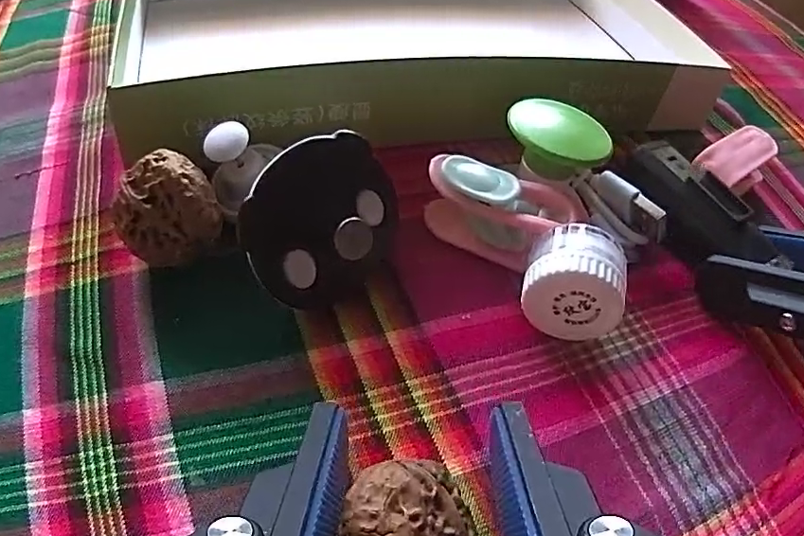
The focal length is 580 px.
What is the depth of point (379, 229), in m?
0.155
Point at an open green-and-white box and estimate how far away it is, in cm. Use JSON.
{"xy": [406, 93], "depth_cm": 17.6}
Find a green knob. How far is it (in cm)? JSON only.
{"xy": [557, 135], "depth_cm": 16.0}
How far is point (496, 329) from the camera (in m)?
0.152
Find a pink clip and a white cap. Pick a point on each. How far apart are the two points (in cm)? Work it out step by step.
Pink clip: at (472, 206), depth ≈ 15.5 cm
White cap: at (571, 282), depth ≈ 13.7 cm
Offset across the image ≈ 3.0 cm
Depth offset = 15.5 - 13.7 = 1.8 cm
Straight-line distance = √(offset across the image² + depth offset²) = √(3.0² + 1.8²) = 3.5 cm
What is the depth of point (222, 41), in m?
0.228
